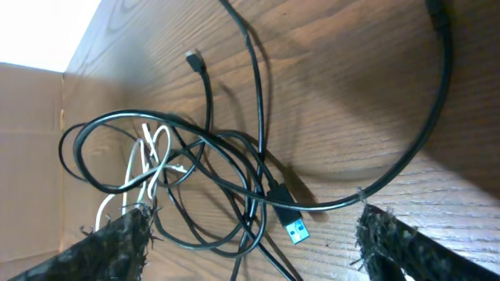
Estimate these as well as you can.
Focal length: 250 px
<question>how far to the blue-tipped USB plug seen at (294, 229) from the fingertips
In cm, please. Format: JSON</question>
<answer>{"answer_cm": 9.4}</answer>
